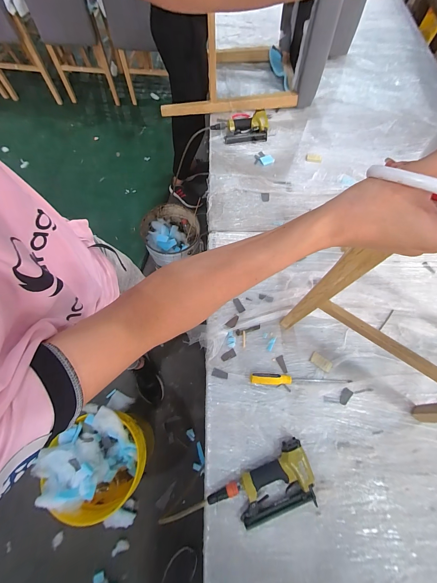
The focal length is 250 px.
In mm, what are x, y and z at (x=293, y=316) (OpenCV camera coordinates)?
(201, 69, 671)

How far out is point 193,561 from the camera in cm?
120.6

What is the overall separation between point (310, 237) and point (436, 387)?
0.77 m

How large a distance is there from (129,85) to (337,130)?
5.712 feet

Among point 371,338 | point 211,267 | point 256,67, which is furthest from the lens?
point 256,67

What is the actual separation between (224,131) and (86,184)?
1152 mm

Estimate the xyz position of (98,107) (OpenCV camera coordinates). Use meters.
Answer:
(-0.954, -1.456, 1.975)

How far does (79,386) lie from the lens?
22.7 cm

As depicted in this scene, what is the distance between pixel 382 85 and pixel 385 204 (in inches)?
60.25

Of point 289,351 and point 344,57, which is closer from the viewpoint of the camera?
point 289,351

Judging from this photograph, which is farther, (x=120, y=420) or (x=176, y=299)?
(x=120, y=420)

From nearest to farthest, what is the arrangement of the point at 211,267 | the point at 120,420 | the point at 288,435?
1. the point at 211,267
2. the point at 288,435
3. the point at 120,420

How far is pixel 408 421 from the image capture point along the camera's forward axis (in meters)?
0.69

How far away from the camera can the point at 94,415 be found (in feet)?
2.91

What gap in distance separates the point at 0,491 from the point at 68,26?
2.40 metres

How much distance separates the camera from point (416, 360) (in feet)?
1.66

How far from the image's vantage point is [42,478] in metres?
0.81

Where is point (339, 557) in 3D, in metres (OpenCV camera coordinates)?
(0.283, 0.623, 0.585)

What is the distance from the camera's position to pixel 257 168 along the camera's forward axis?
100.0cm

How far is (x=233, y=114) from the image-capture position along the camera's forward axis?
3.684ft

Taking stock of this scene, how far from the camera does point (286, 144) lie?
105.8cm

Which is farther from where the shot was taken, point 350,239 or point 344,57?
point 344,57

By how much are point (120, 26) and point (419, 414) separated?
2365 millimetres
